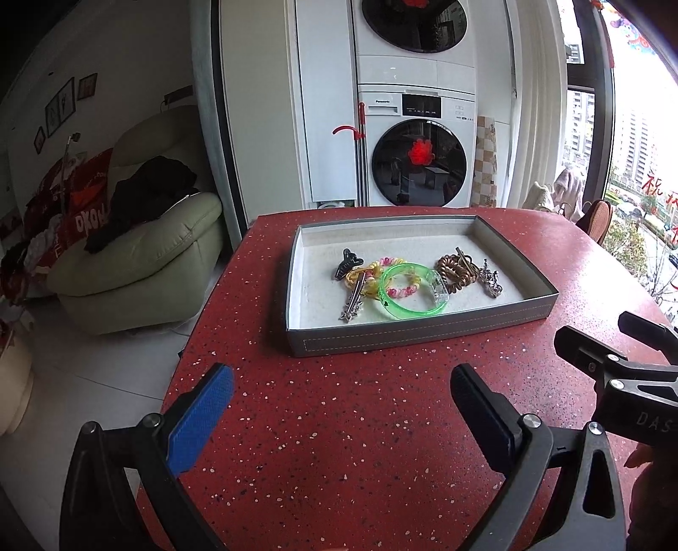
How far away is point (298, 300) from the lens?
286 millimetres

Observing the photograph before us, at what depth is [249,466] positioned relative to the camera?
0.15 metres

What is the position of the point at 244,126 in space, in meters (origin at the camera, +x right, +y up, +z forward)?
(-0.362, 0.608, 0.788)

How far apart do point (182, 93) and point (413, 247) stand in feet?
6.41

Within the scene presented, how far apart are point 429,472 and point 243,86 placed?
110.2cm

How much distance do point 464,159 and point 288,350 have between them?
51.86 inches

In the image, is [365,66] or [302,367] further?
[365,66]

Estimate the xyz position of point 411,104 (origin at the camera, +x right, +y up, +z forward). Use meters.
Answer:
(0.321, 0.853, 0.952)

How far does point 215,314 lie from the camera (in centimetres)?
28.3

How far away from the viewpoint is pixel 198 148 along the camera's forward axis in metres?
1.05

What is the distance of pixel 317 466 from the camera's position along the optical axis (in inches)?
5.91

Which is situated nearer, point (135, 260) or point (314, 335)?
point (314, 335)

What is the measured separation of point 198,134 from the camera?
1.04 m

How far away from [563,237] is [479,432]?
541 mm

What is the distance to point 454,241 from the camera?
0.37 m

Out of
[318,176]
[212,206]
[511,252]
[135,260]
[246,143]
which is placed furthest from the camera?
[318,176]

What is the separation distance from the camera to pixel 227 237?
118.6 cm

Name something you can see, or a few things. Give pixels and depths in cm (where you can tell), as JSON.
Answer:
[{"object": "bangle", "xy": [413, 290]}, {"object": "tray", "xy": [419, 333], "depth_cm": 21.9}]
